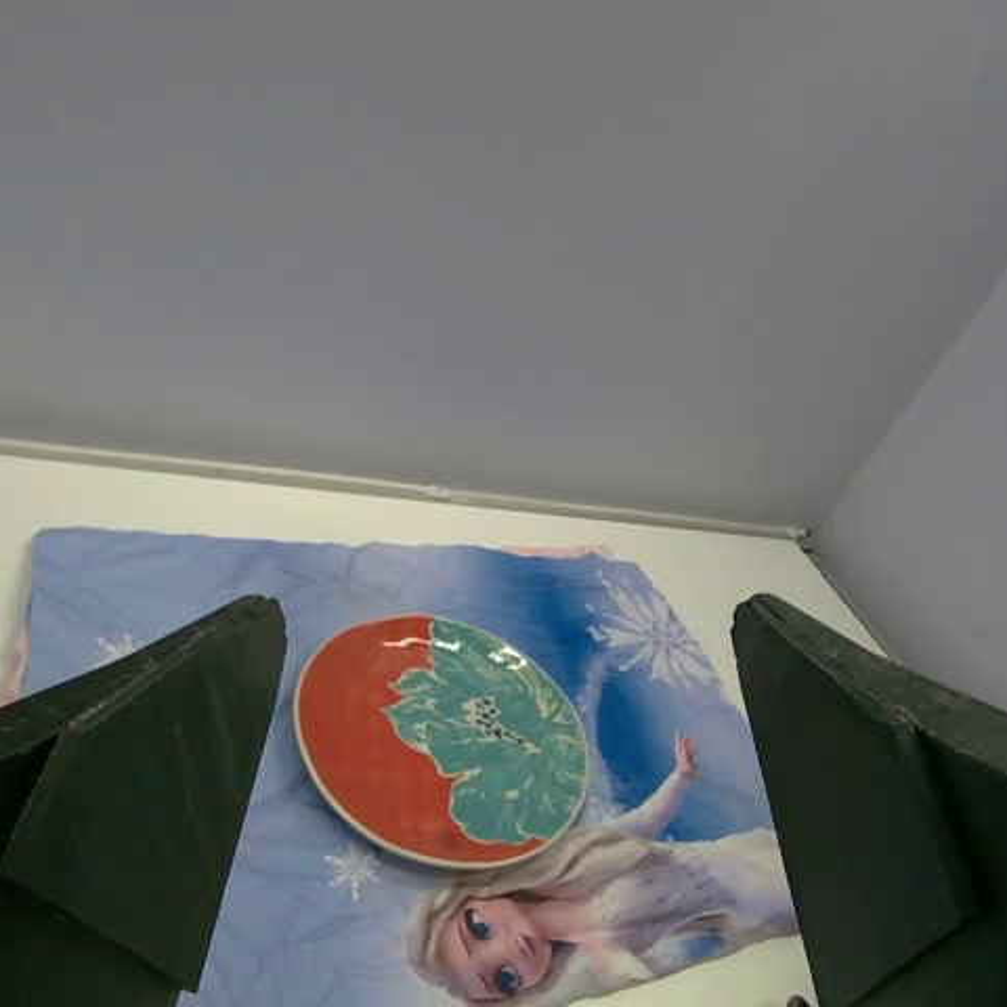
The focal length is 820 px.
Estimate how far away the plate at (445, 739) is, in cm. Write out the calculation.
Physical size ≈ 21.3 cm
Edges: (316, 654), (565, 832)
Size in the image = √((565 - 316)² + (832 - 654)²) = 306 px
Distance from the camera = focal length × physical size / size in the image = 820 × 21.3 / 306 = 57.1 cm
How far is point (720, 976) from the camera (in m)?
0.526
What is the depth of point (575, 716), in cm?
64.1
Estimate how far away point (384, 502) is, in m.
0.796
